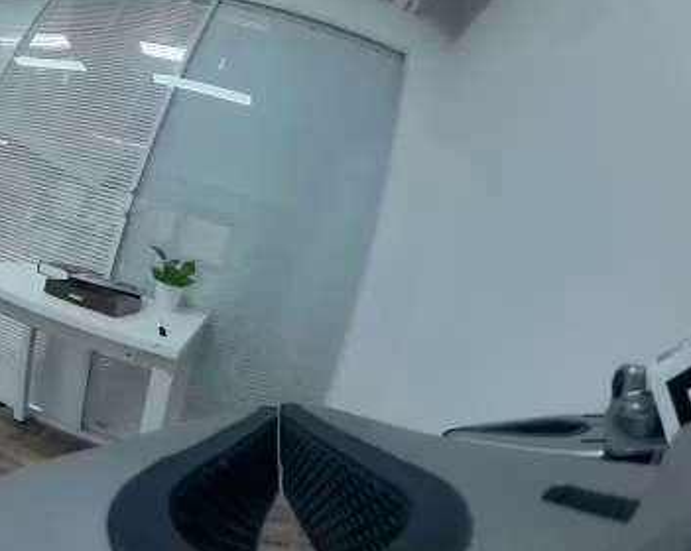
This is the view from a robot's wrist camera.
From the desk seen at [36, 290] to point [463, 30] it is 253 cm.
Of point [117, 254] and the desk seen at [36, 290], the one in front from the camera's view is the desk seen at [36, 290].
The range from the camera to point [463, 30] is 159 cm.
The camera is separated from point [300, 341] by 130 cm.
Point [345, 0] is more remote from the camera than point [22, 329] by 61 cm.
The depth of point [227, 325] is 119 cm.
The distance from the camera to point [249, 122] is 122 cm.
